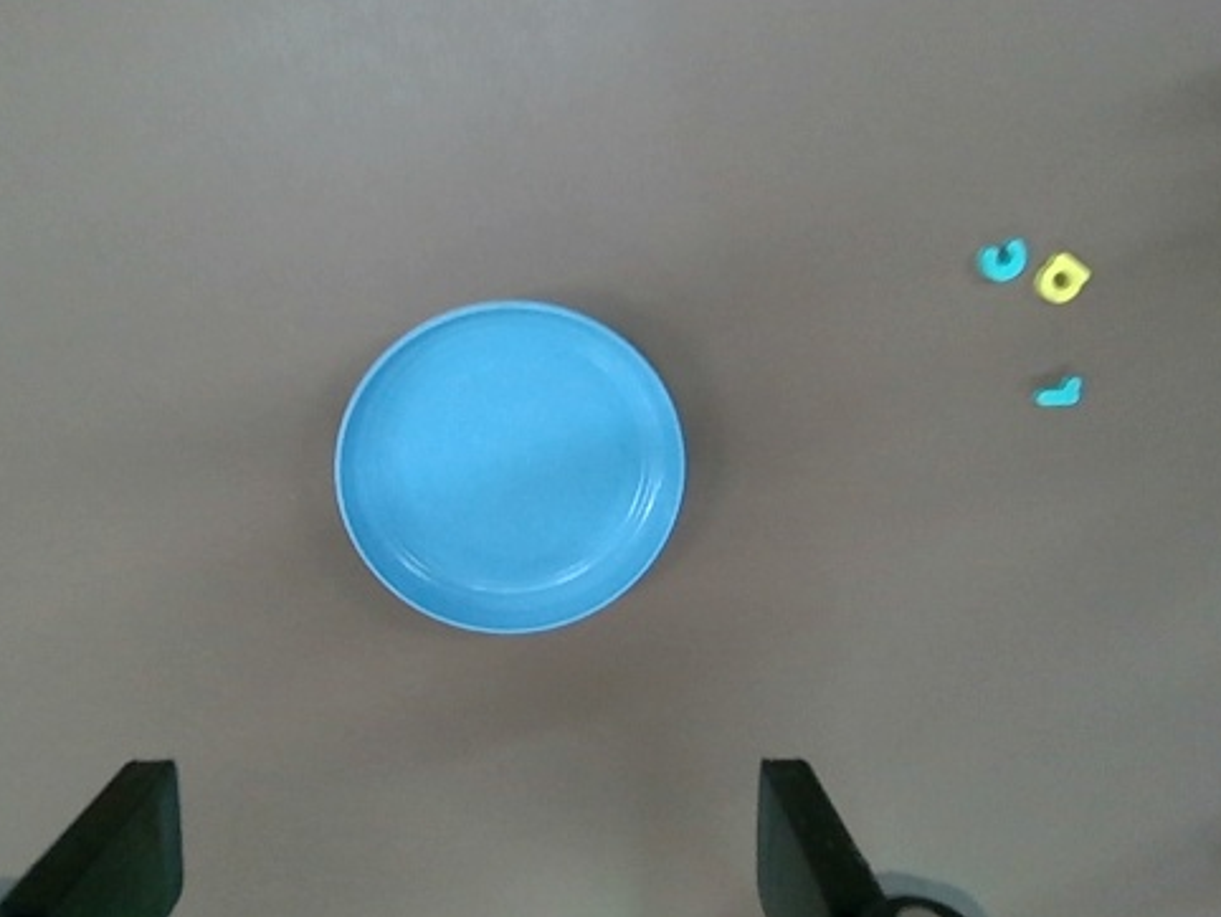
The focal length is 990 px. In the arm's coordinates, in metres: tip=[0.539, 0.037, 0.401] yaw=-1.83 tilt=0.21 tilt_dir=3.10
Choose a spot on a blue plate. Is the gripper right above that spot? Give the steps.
Blue plate: at (512, 442)
Going straight down, the gripper lands at: (482, 315)
Error right in the image ~ 0.015 m
Error up in the image ~ -0.076 m
Image right, in the arm's axes = (cos(yaw), sin(yaw)) = (cos(-1.83), sin(-1.83)) = (-0.256, -0.967)
Image up, in the arm's axes = (-sin(yaw), cos(yaw)) = (0.967, -0.256)
Move = error right * image right + error up * image up = 0.015 * (-0.256, -0.967) + (-0.076) * (0.967, -0.256) = (-0.077, 0.005) m
Goal = tip + move = (0.539, 0.037) + (-0.077, 0.005) = (0.462, 0.042) m
Length of the move = sqrt((-0.077)**2 + 0.005**2) = 0.077 m
Lined up (within 0.02 m)? 0.077 >= 0.02, so no
